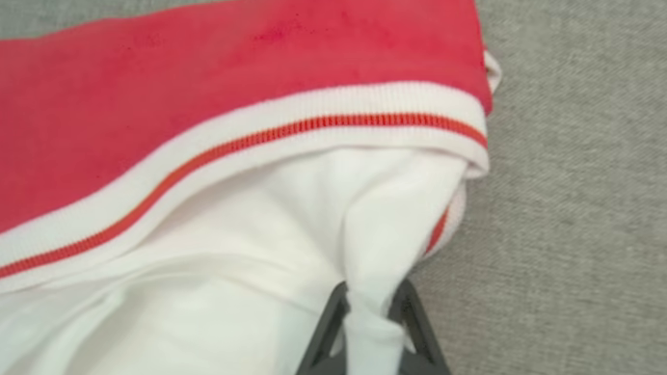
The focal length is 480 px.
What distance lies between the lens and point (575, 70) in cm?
13.0

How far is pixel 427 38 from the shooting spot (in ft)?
0.364

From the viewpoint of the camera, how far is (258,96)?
108 mm

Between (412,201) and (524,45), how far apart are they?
0.067m

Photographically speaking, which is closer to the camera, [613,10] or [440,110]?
[440,110]

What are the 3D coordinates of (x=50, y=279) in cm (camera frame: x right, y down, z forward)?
(-6.7, 2.2, 11.5)

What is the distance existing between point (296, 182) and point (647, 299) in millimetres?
90

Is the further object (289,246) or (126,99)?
(126,99)

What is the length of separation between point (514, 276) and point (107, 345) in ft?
0.324

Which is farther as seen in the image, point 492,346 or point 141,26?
point 141,26

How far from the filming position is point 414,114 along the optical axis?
0.100m

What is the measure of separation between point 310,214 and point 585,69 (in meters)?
0.086

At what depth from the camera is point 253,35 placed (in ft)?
0.390

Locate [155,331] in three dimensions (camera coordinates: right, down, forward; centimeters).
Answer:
(-4.1, 3.4, 11.0)

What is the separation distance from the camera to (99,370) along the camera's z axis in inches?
4.24

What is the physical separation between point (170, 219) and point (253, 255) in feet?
0.069

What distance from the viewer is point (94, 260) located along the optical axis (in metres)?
0.114

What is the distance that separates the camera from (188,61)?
0.128m

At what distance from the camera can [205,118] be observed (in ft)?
0.359

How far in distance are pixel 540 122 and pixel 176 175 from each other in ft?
0.303

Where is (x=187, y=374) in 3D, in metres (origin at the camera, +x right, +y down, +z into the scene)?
(-0.033, 0.043, 0.106)
